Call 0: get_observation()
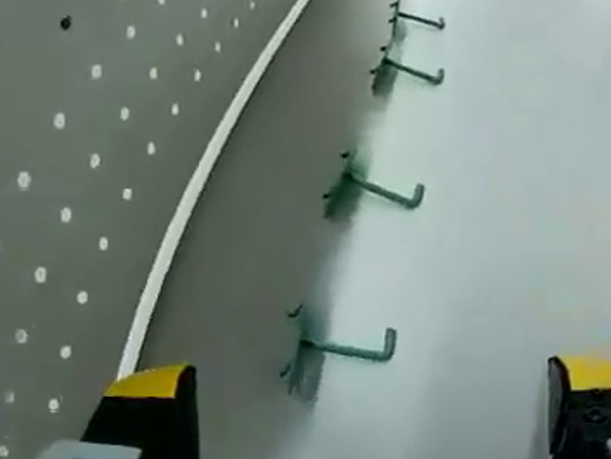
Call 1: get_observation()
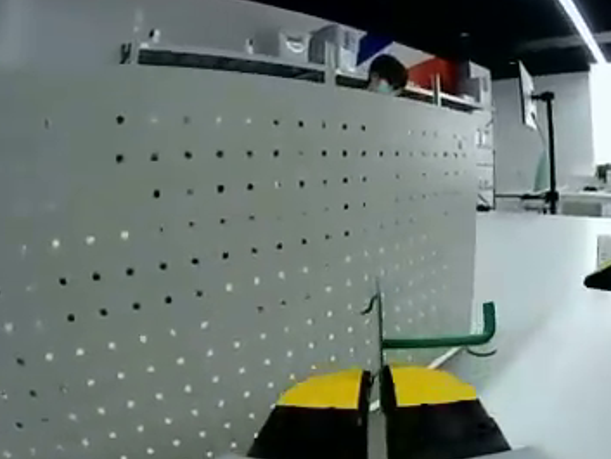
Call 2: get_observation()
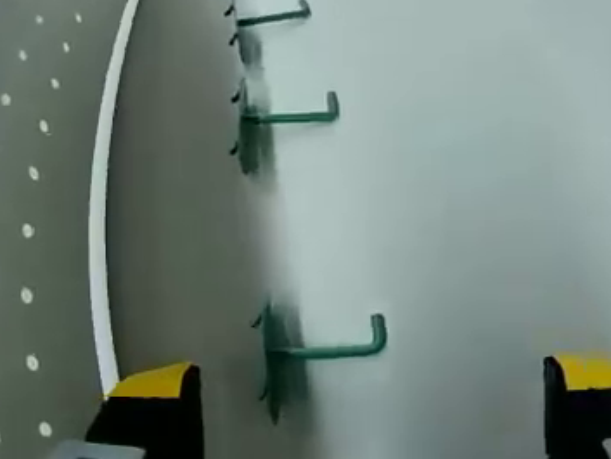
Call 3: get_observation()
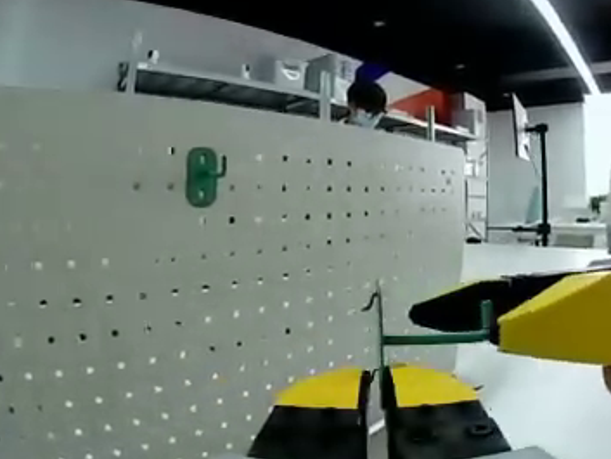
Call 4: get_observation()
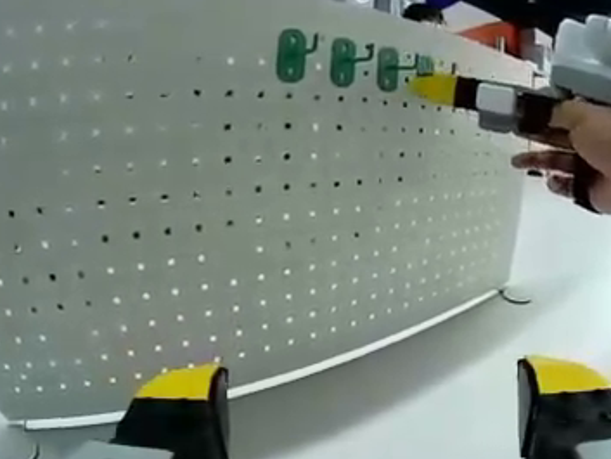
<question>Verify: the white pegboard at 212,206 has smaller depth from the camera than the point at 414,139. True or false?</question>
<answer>true</answer>
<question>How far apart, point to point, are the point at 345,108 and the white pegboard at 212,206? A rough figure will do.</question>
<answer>about 146 millimeters</answer>
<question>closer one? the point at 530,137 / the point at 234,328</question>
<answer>the point at 530,137</answer>
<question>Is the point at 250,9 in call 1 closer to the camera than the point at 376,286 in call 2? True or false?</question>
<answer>false</answer>
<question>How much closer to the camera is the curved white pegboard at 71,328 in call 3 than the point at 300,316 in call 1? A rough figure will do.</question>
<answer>120 millimeters</answer>
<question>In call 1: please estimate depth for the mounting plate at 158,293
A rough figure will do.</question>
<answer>about 254 millimeters</answer>
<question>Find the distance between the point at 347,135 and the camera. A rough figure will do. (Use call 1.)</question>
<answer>about 344 millimeters</answer>
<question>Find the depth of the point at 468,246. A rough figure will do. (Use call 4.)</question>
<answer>about 462 millimeters</answer>
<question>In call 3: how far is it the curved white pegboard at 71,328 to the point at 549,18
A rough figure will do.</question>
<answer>about 3399 millimeters</answer>
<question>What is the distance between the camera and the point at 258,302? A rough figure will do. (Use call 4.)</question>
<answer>about 331 millimeters</answer>
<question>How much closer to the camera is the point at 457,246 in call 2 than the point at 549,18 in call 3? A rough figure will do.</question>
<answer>2021 millimeters</answer>
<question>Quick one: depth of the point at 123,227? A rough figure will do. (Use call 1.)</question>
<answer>about 234 millimeters</answer>
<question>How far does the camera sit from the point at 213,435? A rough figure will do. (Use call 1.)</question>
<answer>about 288 millimeters</answer>
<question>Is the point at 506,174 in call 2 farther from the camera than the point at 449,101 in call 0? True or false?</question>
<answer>false</answer>
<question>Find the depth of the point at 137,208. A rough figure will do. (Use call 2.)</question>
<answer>about 167 millimeters</answer>
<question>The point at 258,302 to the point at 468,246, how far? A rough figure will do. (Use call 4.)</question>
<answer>about 296 millimeters</answer>
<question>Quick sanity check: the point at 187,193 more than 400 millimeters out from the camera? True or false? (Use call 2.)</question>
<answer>false</answer>
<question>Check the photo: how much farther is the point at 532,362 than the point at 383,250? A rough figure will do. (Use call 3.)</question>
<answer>about 128 millimeters</answer>
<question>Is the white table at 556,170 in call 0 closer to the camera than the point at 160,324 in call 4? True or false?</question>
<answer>true</answer>
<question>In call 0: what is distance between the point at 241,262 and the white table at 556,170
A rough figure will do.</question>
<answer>about 181 millimeters</answer>
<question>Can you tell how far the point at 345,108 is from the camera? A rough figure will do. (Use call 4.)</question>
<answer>about 316 millimeters</answer>
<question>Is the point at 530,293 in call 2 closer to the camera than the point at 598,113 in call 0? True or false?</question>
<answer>true</answer>
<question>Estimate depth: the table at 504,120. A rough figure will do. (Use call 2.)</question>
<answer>about 134 millimeters</answer>
